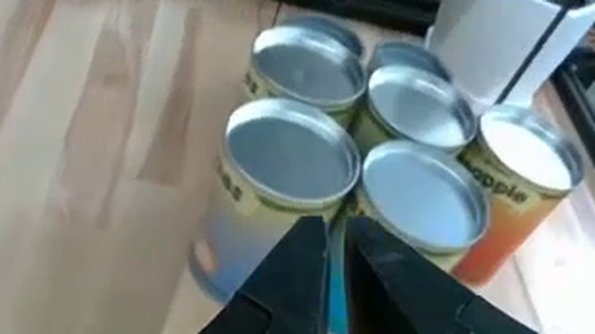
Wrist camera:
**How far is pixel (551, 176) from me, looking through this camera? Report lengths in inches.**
13.7in.

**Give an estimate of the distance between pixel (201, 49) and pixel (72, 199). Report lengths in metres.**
0.205m.

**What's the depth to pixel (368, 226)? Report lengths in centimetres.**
10.1cm.

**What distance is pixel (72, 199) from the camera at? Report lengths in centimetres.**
40.6cm.

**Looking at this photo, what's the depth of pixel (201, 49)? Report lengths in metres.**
0.556m.

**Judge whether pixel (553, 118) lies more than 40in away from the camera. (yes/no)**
No.

